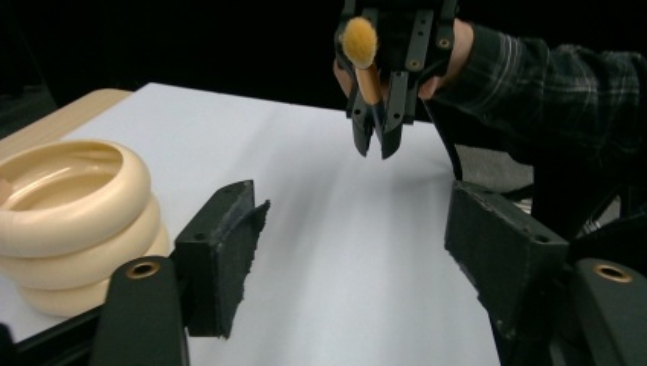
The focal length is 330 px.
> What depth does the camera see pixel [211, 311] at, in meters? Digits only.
0.073
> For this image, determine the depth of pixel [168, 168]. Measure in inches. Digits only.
15.3
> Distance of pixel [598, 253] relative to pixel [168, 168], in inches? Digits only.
18.8
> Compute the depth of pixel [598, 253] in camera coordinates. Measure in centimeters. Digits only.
33.9
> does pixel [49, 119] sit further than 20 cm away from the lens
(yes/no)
yes
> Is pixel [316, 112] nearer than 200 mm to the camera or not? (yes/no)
no
